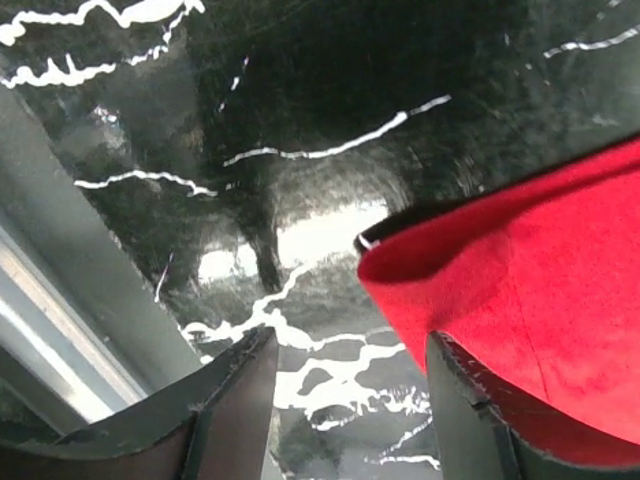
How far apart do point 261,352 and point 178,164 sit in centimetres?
5.0

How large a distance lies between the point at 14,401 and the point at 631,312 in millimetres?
201

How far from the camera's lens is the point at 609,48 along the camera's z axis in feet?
0.382

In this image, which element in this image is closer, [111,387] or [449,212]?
[449,212]

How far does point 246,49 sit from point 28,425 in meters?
0.145

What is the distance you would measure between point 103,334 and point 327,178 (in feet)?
0.360

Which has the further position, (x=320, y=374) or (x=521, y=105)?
(x=320, y=374)

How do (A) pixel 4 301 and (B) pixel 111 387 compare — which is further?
(B) pixel 111 387

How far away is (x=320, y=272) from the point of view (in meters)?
0.154

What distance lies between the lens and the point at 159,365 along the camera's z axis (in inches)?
7.91

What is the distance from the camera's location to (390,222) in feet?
0.471

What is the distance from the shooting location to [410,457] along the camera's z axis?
21.5 cm

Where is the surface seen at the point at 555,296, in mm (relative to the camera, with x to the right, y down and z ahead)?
(72, 17, 158)

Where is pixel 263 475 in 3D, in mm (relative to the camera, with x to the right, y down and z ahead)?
(-24, 100, 222)

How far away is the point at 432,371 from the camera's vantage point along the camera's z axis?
0.462ft

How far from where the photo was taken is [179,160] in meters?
0.132

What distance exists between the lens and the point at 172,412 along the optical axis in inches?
3.49

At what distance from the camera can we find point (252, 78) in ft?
0.394

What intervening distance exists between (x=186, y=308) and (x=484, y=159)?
0.312 ft

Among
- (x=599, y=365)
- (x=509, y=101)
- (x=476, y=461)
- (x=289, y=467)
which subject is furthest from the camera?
(x=289, y=467)

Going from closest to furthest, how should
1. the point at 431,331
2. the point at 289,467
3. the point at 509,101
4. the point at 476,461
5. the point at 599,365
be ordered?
the point at 476,461 < the point at 509,101 < the point at 431,331 < the point at 599,365 < the point at 289,467

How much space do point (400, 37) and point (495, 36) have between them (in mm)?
21

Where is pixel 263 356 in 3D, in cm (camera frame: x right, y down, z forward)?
(-1.4, 2.9, 13.0)
